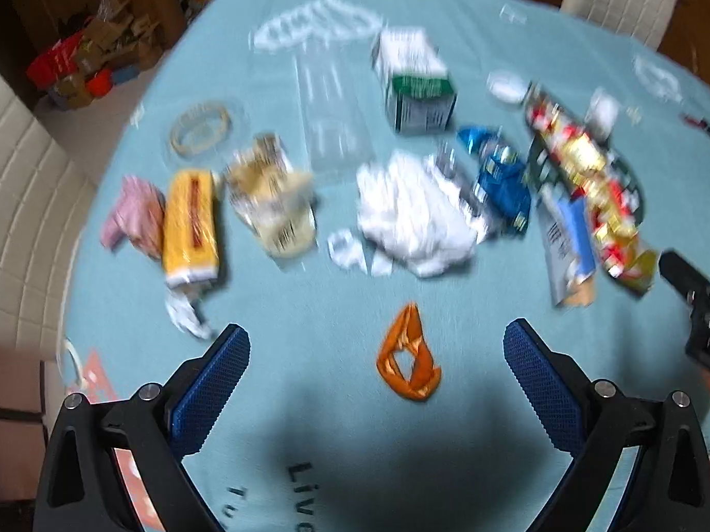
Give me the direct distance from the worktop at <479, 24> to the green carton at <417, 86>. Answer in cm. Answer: 23.3 centimetres or so.
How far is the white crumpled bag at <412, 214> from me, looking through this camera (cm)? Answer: Roughly 17.5 centimetres.
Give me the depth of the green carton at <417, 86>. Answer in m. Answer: It's 0.204 metres away.
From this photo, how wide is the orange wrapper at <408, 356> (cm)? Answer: Looks like 3.0 centimetres.
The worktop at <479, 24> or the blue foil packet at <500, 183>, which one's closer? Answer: I'd say the blue foil packet.
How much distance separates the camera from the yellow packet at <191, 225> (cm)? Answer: Estimated at 16.9 centimetres.
